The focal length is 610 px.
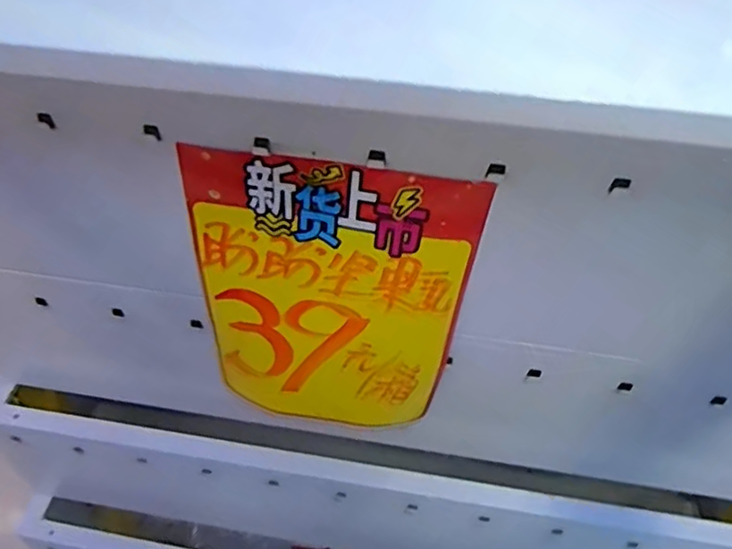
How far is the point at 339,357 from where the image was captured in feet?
1.677

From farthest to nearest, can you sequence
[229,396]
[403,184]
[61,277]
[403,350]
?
[229,396] → [61,277] → [403,350] → [403,184]

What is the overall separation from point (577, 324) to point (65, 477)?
0.656 metres

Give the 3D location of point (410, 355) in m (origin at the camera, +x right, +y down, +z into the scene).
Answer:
(0.036, 0.066, 0.503)

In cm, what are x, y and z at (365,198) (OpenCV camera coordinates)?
(-0.1, -5.0, 40.4)

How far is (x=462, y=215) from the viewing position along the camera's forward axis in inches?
15.88

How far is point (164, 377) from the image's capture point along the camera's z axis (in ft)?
2.197

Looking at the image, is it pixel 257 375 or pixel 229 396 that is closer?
pixel 257 375

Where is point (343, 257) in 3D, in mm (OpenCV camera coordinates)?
(-16, -12, 440)

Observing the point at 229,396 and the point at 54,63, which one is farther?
the point at 229,396

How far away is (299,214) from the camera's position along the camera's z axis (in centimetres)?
42.3

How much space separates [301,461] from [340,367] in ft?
0.590

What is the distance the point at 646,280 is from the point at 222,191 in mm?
308

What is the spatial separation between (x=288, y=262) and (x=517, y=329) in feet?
0.640

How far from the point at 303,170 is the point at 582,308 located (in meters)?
0.242

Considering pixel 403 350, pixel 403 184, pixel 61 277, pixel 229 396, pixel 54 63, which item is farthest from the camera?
pixel 229 396

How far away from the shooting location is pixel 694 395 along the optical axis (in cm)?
51.5

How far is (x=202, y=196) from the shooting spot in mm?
425

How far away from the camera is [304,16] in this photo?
1.393 ft

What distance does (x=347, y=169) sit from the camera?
15.48 inches

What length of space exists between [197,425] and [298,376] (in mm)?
230

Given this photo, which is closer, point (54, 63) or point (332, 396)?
point (54, 63)

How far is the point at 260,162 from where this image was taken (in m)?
0.395
